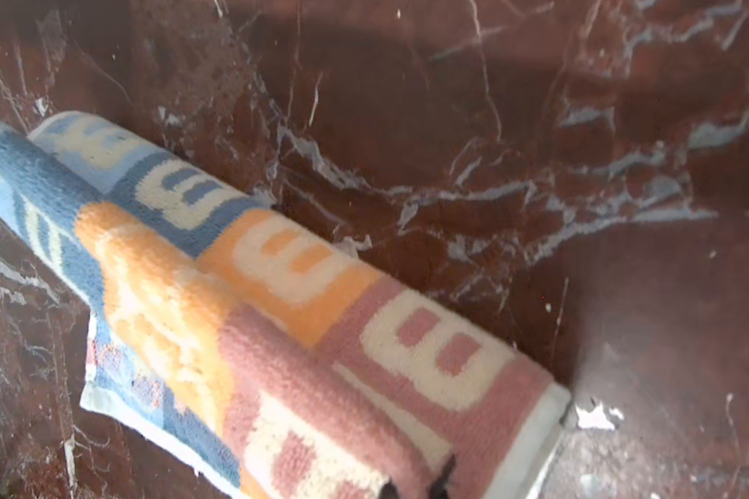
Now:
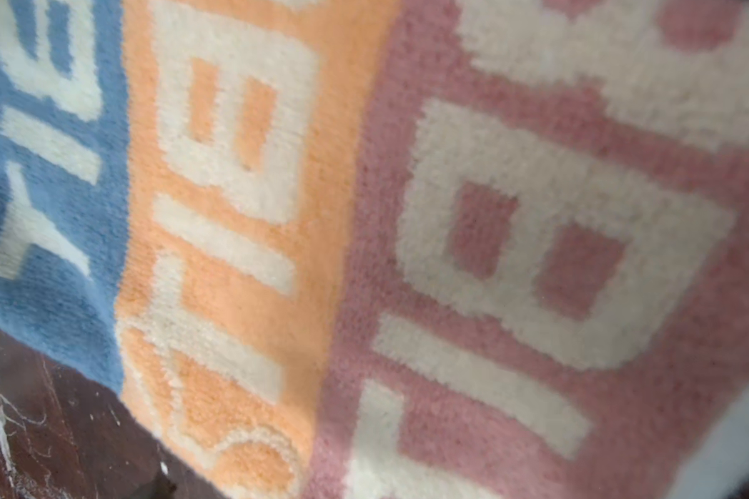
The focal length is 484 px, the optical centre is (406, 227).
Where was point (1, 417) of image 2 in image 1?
[71, 442]
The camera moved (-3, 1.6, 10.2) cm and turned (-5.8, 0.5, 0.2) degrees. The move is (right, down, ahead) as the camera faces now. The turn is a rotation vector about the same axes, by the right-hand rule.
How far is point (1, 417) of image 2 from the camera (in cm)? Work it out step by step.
Match in image 1: (71, 442)
Lens distortion: small, but non-square pixels can throw off triangulation
Estimated depth ≈ 24.9 cm
